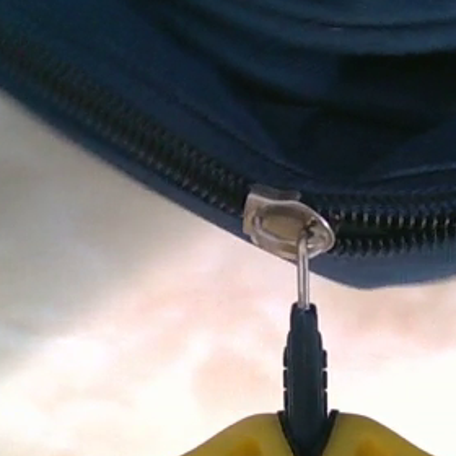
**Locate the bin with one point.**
I can't find the bin in this picture.

